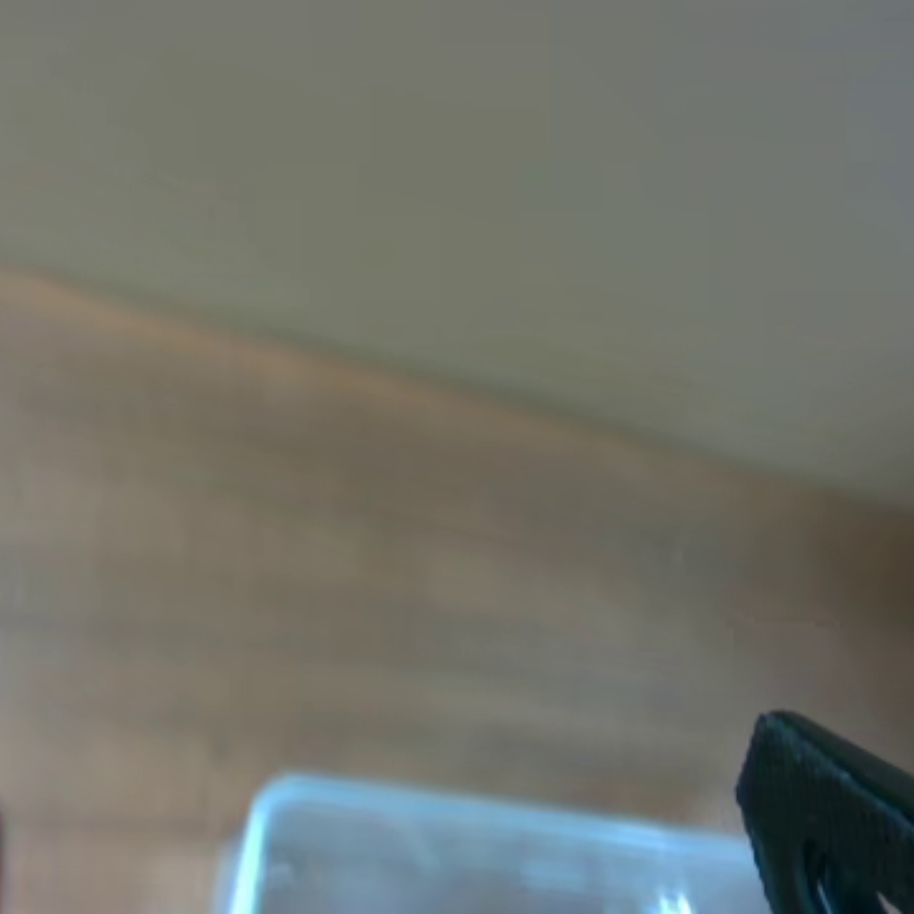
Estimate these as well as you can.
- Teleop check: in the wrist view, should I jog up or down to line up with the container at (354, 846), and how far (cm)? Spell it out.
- Thirty centimetres down
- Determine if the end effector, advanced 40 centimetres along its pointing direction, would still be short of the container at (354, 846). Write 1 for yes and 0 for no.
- 0
